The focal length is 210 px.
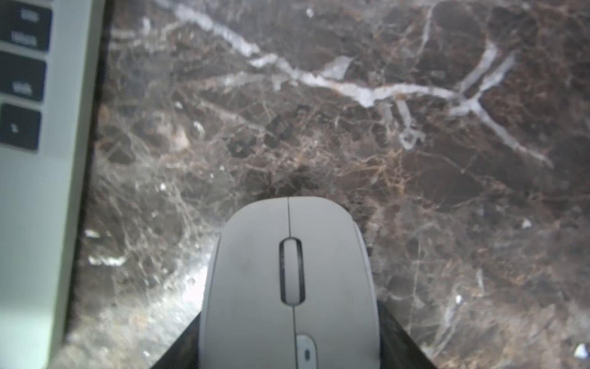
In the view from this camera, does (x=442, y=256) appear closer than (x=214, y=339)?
No

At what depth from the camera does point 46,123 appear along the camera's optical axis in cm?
8.4

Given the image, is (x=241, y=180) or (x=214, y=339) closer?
(x=214, y=339)

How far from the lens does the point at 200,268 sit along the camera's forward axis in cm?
9.8

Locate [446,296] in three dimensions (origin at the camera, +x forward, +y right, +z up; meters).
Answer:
(0.098, 0.074, -0.047)

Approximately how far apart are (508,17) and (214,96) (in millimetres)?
129

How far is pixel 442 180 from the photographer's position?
0.094 m

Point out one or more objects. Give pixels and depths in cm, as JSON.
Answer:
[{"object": "wireless mouse", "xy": [255, 287], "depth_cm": 7.0}]

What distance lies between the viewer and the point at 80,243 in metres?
0.097

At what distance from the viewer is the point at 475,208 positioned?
0.310 ft

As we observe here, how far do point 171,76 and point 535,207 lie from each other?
17.3cm

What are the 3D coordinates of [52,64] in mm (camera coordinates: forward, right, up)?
(82, -95, 46)

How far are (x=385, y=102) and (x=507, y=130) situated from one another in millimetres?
56

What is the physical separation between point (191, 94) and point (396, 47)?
0.091 metres

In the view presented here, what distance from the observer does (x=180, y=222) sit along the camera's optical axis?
0.096 m

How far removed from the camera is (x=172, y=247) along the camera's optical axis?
97 millimetres

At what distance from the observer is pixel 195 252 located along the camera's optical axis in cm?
9.7
